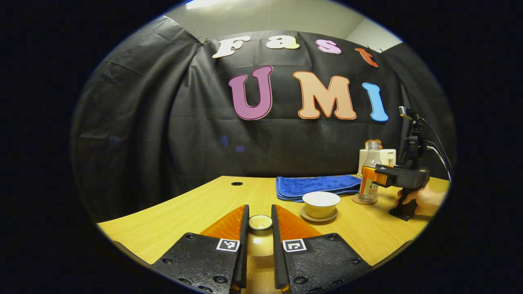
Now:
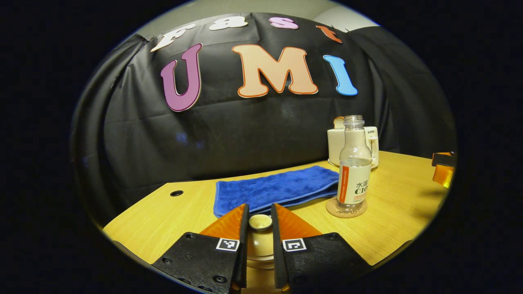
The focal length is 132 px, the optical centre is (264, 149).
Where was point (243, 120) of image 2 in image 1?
[299, 134]
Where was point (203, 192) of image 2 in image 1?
[261, 185]
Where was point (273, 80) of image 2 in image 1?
[324, 106]
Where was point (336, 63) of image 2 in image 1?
[372, 90]
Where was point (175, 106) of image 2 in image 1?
[245, 115]
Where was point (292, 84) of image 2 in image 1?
[338, 110]
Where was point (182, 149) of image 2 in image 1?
[244, 150]
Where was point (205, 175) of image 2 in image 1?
[257, 173]
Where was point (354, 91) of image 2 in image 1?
[385, 117]
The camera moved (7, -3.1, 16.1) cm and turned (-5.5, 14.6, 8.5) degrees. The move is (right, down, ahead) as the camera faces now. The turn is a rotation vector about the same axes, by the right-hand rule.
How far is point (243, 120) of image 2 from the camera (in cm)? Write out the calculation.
In image 1: (299, 134)
Lens distortion: too large to triangulate
Depth ≈ 48.9 cm
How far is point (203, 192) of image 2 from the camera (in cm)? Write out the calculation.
In image 1: (261, 185)
Lens distortion: too large to triangulate
Depth ≈ 38.7 cm
